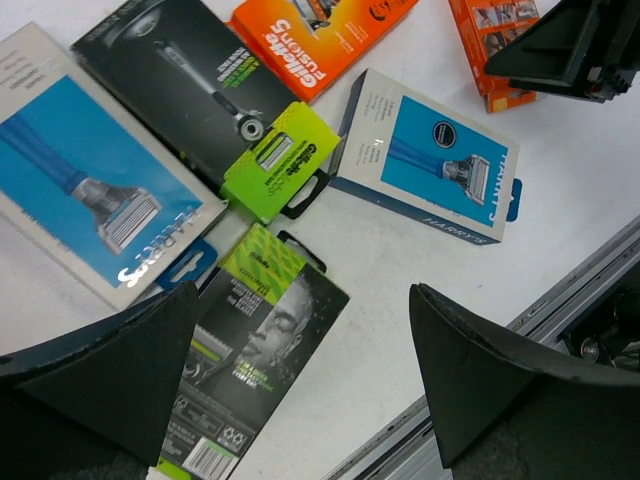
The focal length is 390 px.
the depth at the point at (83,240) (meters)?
0.278
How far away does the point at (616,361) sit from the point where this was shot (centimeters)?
46.9
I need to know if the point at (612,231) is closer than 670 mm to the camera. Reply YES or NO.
YES
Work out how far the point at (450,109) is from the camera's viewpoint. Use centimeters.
39.0
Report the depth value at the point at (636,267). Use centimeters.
50.4
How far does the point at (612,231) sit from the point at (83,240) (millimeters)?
597
